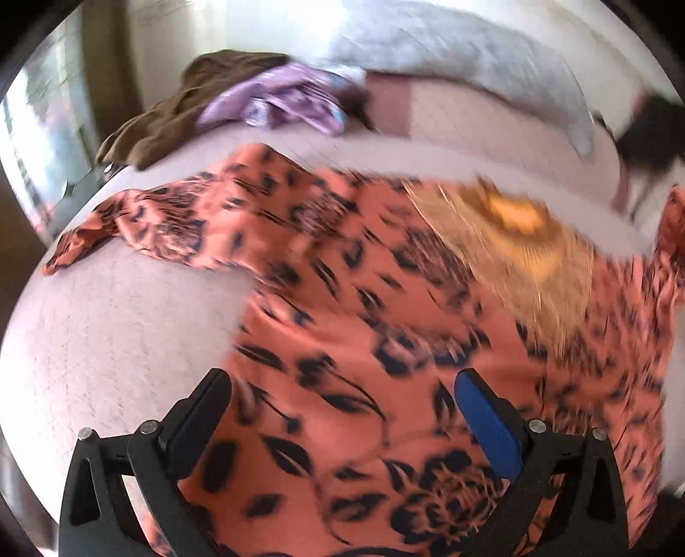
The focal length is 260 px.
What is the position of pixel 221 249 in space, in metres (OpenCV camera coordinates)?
(-0.093, -0.035, 0.187)

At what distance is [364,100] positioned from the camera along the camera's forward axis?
1.488 ft

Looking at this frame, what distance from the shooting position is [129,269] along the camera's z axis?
8.21 inches

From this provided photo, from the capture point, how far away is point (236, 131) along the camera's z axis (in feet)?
1.353

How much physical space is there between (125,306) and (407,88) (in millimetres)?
579

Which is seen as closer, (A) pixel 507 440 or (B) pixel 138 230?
(A) pixel 507 440

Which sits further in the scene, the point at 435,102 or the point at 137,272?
the point at 435,102

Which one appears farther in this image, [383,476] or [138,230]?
[138,230]

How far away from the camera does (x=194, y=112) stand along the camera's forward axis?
369 millimetres

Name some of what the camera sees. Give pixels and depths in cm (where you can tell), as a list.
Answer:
- bed (107, 343)
- dress (385, 343): 15.4 cm

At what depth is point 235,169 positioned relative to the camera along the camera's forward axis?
0.233 metres

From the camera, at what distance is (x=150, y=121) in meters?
0.358

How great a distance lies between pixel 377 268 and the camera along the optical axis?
0.694 feet

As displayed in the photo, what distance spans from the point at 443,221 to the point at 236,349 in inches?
9.05

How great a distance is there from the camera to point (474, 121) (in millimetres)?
408

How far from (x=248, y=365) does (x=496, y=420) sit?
13.0cm

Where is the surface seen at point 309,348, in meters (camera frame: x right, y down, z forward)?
(-0.019, 0.032, 0.154)

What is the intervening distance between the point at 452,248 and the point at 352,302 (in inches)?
4.64
